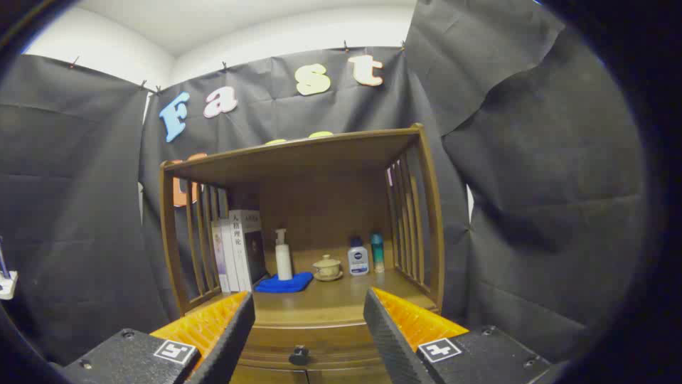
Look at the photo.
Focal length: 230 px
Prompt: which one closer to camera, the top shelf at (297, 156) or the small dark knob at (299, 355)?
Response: small dark knob

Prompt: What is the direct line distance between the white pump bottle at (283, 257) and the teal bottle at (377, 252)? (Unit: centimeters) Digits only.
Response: 30

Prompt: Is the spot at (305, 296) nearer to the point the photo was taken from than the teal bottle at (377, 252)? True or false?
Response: True

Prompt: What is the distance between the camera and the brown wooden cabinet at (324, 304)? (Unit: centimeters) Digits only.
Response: 47

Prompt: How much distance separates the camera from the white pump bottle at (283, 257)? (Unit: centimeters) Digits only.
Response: 67

